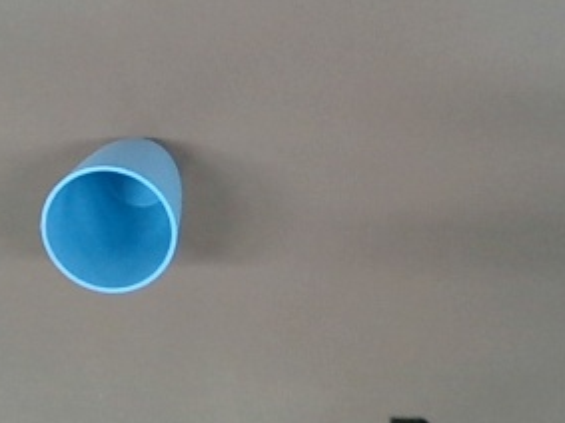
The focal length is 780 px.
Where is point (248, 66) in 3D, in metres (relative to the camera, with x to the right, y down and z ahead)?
(-0.023, -0.096, 0.509)

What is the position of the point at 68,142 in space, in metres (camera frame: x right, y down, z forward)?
(-0.149, -0.048, 0.526)

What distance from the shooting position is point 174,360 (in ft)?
1.936

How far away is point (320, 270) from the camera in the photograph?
56.4 centimetres

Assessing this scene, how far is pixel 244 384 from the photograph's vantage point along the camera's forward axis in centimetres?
59.9

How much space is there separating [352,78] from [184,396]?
275mm

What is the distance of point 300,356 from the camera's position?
590mm

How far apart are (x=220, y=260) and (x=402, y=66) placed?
18.6cm

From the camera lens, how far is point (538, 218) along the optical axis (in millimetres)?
552

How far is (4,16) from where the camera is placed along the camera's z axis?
49.3 centimetres

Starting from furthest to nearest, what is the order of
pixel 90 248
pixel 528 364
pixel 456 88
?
pixel 528 364
pixel 456 88
pixel 90 248

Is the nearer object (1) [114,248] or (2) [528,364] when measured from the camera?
(1) [114,248]

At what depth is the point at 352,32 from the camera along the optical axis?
1.648 ft

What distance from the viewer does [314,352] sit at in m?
0.589

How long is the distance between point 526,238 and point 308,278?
15.5 centimetres

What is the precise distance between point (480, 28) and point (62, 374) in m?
0.395

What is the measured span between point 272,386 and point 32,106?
0.274 meters

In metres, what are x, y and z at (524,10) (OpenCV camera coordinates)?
(0.154, -0.129, 0.500)

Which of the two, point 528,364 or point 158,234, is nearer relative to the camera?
point 158,234

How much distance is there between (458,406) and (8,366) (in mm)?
344

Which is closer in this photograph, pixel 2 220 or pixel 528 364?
pixel 2 220

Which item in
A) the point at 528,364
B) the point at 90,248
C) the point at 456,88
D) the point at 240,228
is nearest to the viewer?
the point at 90,248

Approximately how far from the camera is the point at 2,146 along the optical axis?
52.6cm
